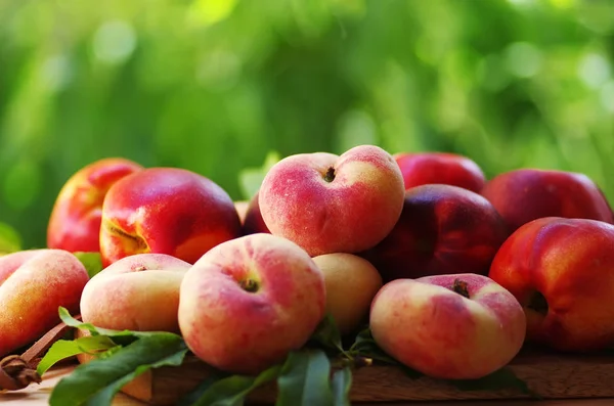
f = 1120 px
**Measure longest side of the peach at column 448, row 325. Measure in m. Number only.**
0.066

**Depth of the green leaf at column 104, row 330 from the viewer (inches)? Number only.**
19.3

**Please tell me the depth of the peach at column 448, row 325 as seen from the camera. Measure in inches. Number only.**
18.6

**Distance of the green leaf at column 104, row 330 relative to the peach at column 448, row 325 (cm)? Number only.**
14.9

